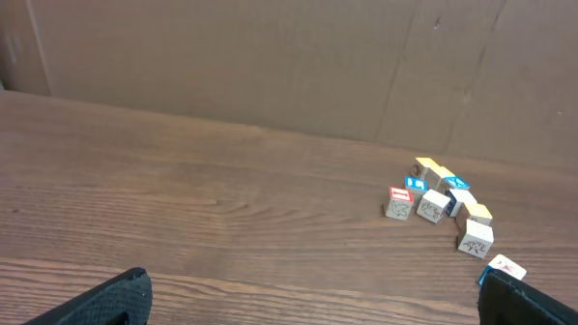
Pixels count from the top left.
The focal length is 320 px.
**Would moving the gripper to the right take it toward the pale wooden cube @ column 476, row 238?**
yes

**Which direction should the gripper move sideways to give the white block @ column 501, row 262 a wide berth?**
left

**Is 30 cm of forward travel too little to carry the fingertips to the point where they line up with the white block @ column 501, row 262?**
no

